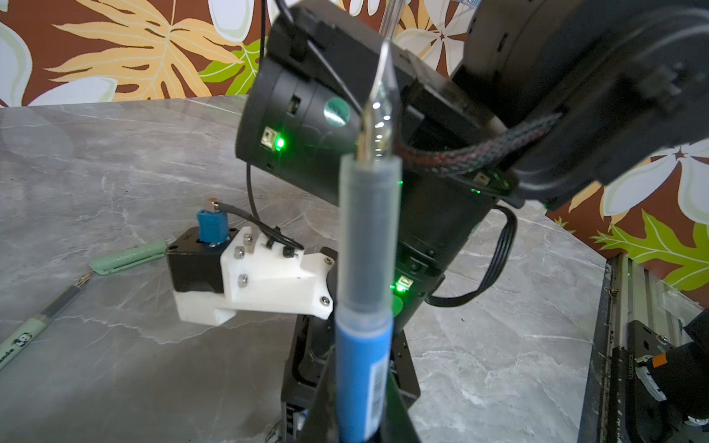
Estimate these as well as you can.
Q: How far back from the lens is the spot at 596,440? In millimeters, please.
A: roughly 270 millimeters
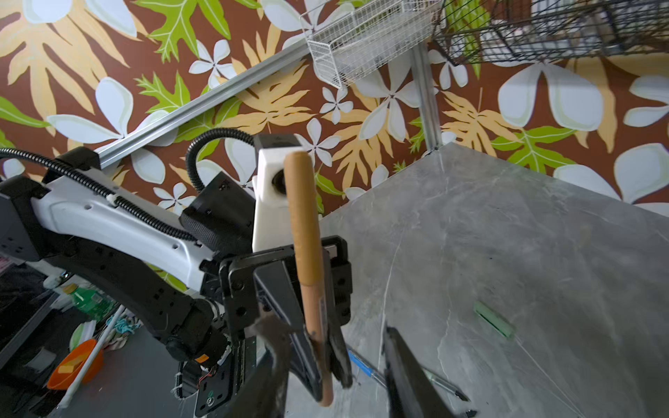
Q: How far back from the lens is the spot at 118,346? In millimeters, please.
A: roughly 671 millimeters
